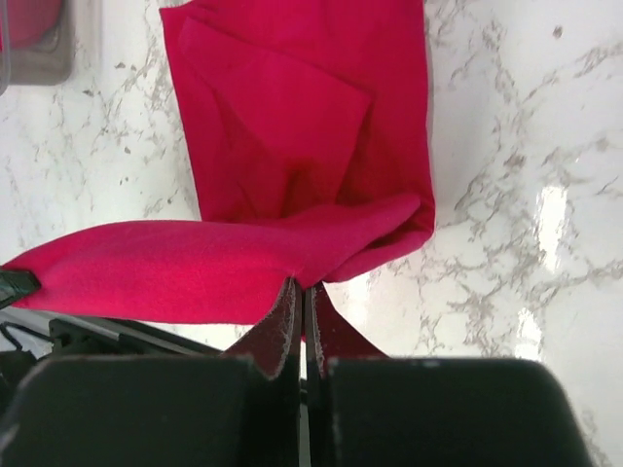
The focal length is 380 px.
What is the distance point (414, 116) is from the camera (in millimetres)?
285

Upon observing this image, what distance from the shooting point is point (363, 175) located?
1.019 feet

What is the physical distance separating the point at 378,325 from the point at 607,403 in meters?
0.17

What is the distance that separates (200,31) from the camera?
1.113 feet

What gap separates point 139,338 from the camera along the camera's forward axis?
0.50 m

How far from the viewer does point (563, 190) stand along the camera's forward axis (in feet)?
0.84

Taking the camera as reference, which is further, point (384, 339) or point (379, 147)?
point (384, 339)

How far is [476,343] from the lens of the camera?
11.93 inches

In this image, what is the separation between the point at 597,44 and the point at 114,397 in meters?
0.31

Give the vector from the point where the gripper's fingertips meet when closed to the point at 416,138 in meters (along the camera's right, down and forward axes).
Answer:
(0.082, -0.093, 0.138)

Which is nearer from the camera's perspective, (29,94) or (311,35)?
(311,35)

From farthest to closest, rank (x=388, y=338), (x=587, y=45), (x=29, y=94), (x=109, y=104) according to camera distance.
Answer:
(x=29, y=94), (x=109, y=104), (x=388, y=338), (x=587, y=45)

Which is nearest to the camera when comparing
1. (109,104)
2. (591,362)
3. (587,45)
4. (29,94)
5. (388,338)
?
(587,45)

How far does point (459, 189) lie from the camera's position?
0.938 ft

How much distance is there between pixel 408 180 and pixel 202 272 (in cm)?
18.5

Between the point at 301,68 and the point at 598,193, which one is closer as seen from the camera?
the point at 598,193

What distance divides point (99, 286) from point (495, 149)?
27.2cm

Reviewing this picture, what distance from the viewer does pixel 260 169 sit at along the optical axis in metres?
0.35

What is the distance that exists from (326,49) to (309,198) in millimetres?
122

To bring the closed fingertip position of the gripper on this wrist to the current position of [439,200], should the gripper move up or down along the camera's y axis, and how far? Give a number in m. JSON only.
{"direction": "up", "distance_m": 0.047}

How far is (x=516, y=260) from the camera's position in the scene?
0.28m

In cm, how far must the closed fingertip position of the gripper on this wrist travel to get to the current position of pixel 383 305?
20.0

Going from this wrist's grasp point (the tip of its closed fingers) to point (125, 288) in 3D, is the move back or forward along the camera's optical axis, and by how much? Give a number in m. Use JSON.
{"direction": "forward", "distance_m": 0.050}

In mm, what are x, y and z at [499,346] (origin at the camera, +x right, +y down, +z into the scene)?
(149, 88, 295)

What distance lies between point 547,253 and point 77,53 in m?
0.53

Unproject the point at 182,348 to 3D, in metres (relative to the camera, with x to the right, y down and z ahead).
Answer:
(-0.155, 0.140, 0.463)

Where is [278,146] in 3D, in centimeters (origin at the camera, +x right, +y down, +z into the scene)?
(-2.7, -7.6, 33.1)
